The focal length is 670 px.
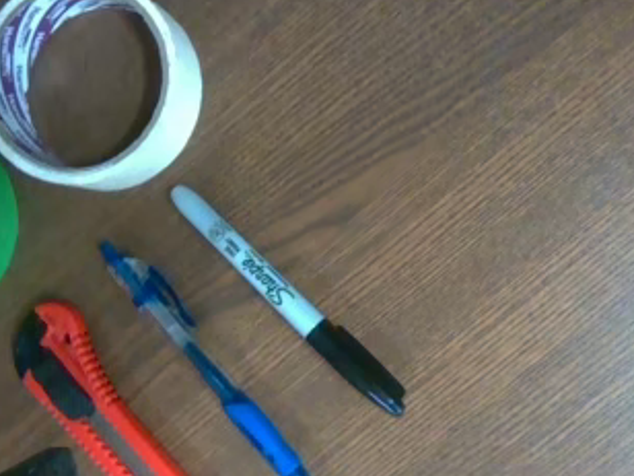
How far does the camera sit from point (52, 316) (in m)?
0.312

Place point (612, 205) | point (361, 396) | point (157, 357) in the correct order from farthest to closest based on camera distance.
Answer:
point (157, 357)
point (361, 396)
point (612, 205)

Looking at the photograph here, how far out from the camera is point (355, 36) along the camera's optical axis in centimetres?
29.2

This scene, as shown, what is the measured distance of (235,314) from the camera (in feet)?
0.989

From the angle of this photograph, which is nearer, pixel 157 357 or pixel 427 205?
pixel 427 205

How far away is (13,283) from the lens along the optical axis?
0.327 metres

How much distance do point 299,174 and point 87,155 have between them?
99mm

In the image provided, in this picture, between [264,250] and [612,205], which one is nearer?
[612,205]

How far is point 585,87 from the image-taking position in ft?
0.881

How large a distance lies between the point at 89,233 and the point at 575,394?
0.741 feet

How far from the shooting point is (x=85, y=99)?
1.051 feet

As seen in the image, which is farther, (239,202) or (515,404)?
(239,202)

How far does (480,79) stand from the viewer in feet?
0.915

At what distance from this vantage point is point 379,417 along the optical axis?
28.5cm

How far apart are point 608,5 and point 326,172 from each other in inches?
5.48

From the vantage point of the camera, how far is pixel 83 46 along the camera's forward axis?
32.1 centimetres

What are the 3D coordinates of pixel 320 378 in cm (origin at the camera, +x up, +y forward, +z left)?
(-6.1, 29.2, -0.2)

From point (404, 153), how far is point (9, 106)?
0.177 m

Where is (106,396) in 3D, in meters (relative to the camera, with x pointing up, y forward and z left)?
(-0.069, 0.305, 0.090)

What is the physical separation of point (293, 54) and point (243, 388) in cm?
14.8

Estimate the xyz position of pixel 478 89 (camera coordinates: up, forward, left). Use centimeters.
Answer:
(6.3, 27.9, -6.9)

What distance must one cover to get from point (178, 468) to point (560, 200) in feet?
0.662

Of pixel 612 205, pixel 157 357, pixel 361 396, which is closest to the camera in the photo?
pixel 612 205
